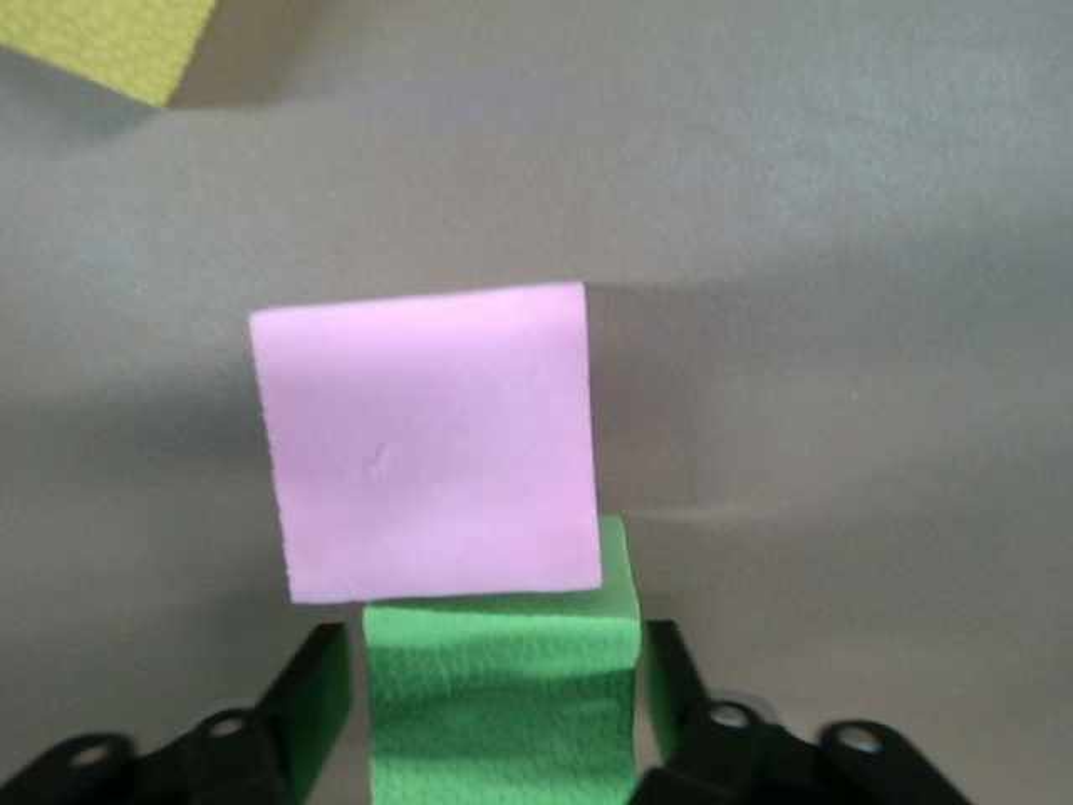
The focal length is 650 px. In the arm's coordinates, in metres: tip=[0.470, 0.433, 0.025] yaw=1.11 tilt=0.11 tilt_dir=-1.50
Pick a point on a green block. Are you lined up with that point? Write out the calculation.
Green block: pixel (505, 691)
Spot straight below the gripper: (498, 641)
Error right in the image ~ 0.008 m
Error up in the image ~ 0.009 m (as if seen from straight overhead; perspective puts the point's pixel below the landing spot)
Image right, in the arm's axes = (cos(yaw), sin(yaw)) = (cos(1.11), sin(1.11)) = (0.445, 0.896)
Image up, in the arm's axes = (-sin(yaw), cos(yaw)) = (-0.896, 0.445)
Move = error right * image right + error up * image up = 0.008 * (0.445, 0.896) + 0.009 * (-0.896, 0.445) = (-0.005, 0.011) m
Goal = tip + move = (0.470, 0.433) + (-0.005, 0.011) = (0.465, 0.444) m
Length of the move = sqrt((-0.005)**2 + 0.011**2) = 0.012 m
Lined up (within 0.02 m)? 0.012 < 0.02, so yes
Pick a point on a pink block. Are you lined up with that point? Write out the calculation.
Pink block: pixel (430, 423)
Spot straight below the gripper: (498, 641)
Error right in the image ~ -0.004 m
Error up in the image ~ 0.064 m
Image right, in the arm's axes = (cos(yaw), sin(yaw)) = (cos(1.11), sin(1.11)) = (0.445, 0.896)
Image up, in the arm's axes = (-sin(yaw), cos(yaw)) = (-0.896, 0.445)
Move = error right * image right + error up * image up = -0.004 * (0.445, 0.896) + 0.064 * (-0.896, 0.445) = (-0.059, 0.025) m
Goal = tip + move = (0.470, 0.433) + (-0.059, 0.025) = (0.411, 0.458) m
Length of the move = sqrt((-0.059)**2 + 0.025**2) = 0.064 m
Lined up (within 0.02 m)? 0.064 >= 0.02, so no
